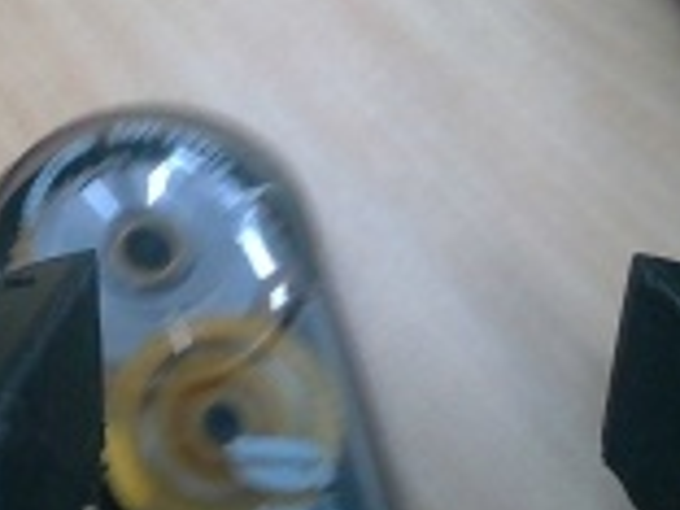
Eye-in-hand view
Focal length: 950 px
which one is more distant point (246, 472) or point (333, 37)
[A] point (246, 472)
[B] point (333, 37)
[B] point (333, 37)

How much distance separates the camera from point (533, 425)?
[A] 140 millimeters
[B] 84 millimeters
[A] 140 millimeters

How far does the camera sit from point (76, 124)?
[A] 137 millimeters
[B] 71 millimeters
[A] 137 millimeters

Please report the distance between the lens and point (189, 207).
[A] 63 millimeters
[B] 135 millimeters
[B] 135 millimeters

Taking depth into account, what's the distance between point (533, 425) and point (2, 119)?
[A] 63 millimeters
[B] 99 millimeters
[B] 99 millimeters

